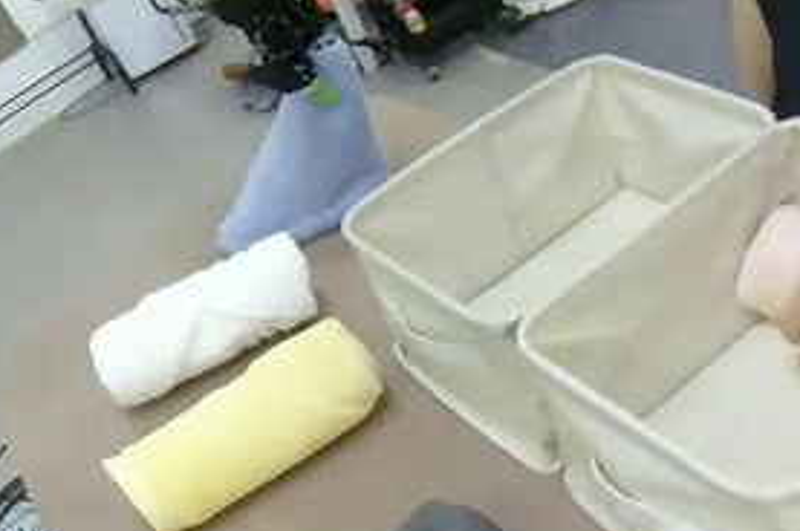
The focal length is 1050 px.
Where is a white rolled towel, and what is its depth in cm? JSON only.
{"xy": [203, 316], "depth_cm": 93.1}
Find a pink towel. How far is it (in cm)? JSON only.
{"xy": [784, 255], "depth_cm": 66.6}
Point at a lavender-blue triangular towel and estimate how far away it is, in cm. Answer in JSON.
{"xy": [310, 174], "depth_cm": 101.9}
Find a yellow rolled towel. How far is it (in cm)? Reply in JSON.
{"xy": [244, 428], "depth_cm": 79.3}
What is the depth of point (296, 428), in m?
0.799
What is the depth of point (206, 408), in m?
0.811
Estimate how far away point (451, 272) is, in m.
0.866
